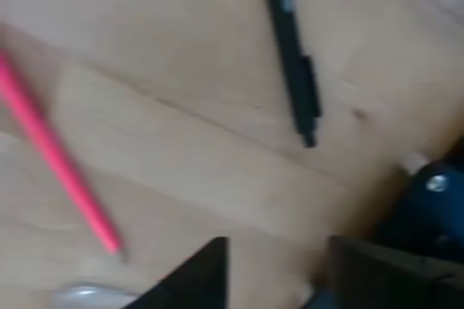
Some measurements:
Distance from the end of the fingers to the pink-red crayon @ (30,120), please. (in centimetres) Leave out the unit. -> 12.8
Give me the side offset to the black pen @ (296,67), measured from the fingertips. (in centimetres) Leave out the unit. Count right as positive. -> 0.8
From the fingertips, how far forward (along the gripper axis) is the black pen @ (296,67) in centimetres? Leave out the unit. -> 6.8
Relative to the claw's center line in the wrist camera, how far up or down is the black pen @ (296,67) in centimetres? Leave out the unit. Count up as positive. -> 5.1
